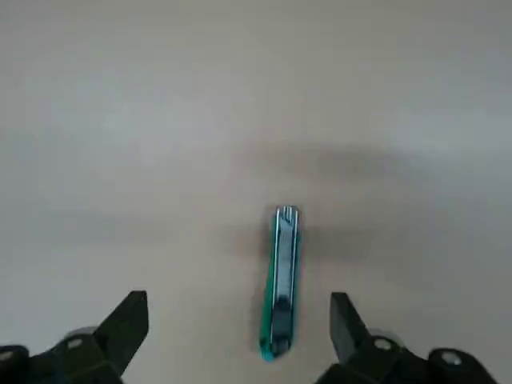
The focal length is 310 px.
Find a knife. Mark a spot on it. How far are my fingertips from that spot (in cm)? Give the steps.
Where the fingertips would meet: pixel (240, 297), depth ≈ 15.6 cm
Knife: pixel (279, 280), depth ≈ 32.4 cm
Ahead = object depth - fingertip depth = 32.4 - 15.6 = 16.8 cm
Right of the fingertips ≈ 3.1 cm
Down from the fingertips ≈ 3.7 cm
Distance = sqrt(ahead^2 + right^2 + down^2) = sqrt(16.8^2 + 3.1^2 + 3.7^2) = 17.5 cm
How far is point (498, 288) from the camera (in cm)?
33.5
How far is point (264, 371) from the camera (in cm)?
35.4
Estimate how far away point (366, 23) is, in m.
0.296
